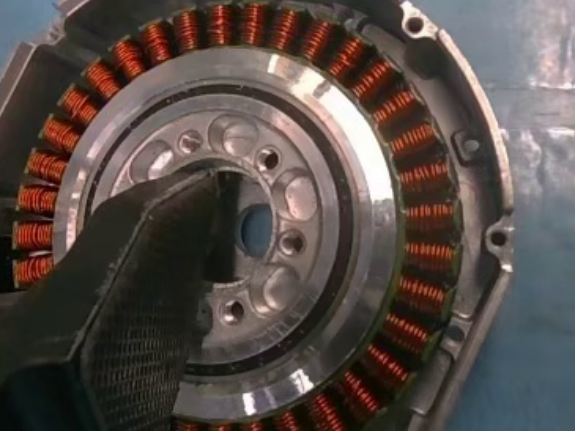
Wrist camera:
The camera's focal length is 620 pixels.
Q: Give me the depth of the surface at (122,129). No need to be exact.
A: 11 cm
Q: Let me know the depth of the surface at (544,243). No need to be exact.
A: 11 cm
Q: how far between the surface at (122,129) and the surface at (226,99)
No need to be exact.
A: 2 cm
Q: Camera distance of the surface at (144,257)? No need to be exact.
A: 8 cm
